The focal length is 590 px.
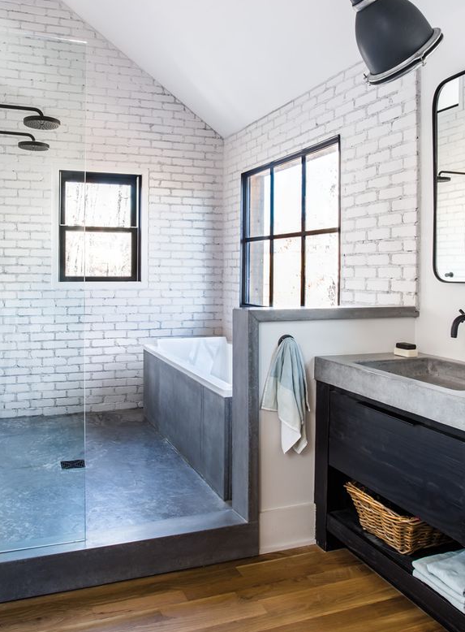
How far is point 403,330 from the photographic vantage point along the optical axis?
119 inches

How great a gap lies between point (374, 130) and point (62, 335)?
2.10 meters

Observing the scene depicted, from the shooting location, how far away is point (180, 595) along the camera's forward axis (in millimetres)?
2378

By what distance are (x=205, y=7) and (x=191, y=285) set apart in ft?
7.92

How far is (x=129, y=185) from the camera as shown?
544 centimetres

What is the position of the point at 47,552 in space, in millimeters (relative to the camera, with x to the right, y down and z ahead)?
(-758, 969, 2392)

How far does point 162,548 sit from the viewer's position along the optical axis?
2.54 metres

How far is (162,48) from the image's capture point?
4.82 m

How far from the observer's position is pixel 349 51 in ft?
11.6

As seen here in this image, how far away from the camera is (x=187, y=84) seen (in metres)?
5.09

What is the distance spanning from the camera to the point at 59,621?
2.19 meters

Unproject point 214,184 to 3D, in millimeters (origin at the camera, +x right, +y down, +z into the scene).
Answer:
(-171, -1252, 5691)

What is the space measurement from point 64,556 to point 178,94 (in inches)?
166

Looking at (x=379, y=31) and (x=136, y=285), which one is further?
(x=136, y=285)

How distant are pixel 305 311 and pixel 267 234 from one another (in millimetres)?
2399

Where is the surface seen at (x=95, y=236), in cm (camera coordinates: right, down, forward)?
(-122, -70, 527)

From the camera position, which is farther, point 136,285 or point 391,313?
point 136,285

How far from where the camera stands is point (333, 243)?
4103mm

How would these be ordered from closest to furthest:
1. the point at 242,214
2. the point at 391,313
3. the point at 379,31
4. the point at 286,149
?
the point at 379,31
the point at 391,313
the point at 286,149
the point at 242,214

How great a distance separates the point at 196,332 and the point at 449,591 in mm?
3878

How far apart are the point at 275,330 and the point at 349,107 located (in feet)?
5.70

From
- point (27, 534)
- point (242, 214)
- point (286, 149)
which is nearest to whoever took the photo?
point (27, 534)

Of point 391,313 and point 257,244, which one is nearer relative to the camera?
point 391,313
